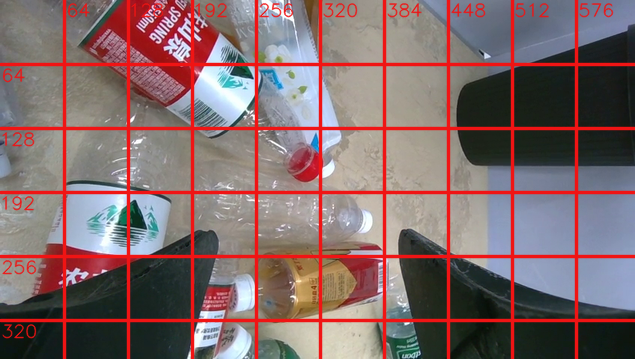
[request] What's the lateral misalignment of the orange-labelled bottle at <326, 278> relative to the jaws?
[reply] 11 millimetres to the right.
